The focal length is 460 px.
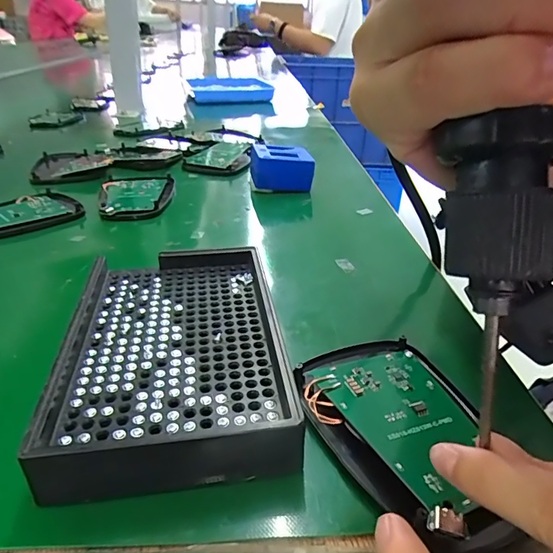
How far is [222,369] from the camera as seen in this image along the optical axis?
0.19 m

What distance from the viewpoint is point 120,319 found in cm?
21.9

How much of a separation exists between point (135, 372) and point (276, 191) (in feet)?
0.88

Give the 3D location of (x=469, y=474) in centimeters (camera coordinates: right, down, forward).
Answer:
(5.0, 5.2, 11.9)

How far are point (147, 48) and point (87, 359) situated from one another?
2.66m

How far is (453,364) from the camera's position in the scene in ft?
1.01

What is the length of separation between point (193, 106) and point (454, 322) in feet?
2.28

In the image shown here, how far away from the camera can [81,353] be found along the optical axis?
19.6 centimetres

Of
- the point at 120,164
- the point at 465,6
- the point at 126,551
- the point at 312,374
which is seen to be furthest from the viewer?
the point at 120,164

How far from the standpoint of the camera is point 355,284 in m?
0.28

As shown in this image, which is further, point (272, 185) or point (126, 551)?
point (272, 185)

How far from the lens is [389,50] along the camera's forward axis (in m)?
0.12

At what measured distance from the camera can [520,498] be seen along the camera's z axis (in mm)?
106

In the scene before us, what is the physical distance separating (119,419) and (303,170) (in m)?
0.30

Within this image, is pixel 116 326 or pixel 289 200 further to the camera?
pixel 289 200

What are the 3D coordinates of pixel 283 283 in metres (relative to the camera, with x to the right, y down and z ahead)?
(0.004, 0.004, 0.277)

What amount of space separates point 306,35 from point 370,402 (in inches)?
93.65

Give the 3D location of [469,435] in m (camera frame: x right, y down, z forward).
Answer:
(0.071, 0.058, 0.168)

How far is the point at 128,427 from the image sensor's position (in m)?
0.16

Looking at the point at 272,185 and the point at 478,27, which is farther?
the point at 272,185

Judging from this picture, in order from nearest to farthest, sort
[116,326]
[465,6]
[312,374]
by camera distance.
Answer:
[465,6], [312,374], [116,326]

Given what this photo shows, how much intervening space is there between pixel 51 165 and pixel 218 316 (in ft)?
1.27

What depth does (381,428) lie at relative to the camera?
0.554 feet
